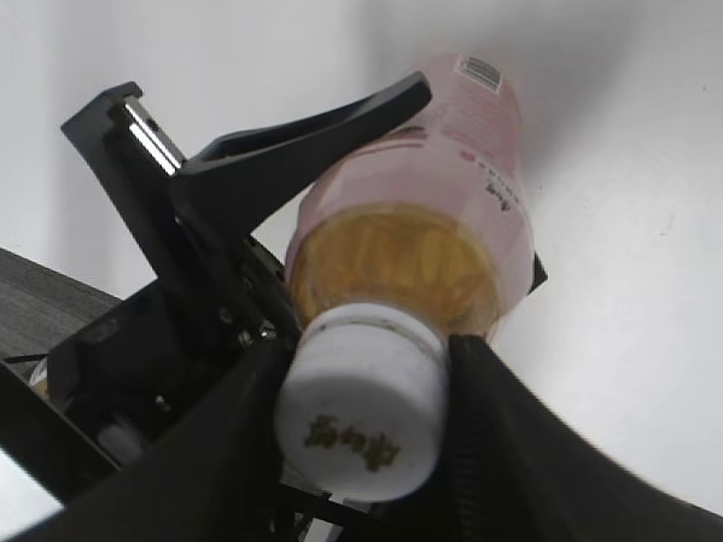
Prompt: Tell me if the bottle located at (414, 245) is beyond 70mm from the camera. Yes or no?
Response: yes

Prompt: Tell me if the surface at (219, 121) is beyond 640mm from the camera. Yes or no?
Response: no

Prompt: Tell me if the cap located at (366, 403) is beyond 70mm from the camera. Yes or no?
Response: yes

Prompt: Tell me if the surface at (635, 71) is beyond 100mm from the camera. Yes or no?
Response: yes

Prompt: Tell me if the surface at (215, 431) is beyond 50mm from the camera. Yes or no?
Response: yes

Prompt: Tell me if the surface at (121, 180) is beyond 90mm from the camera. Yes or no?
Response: yes

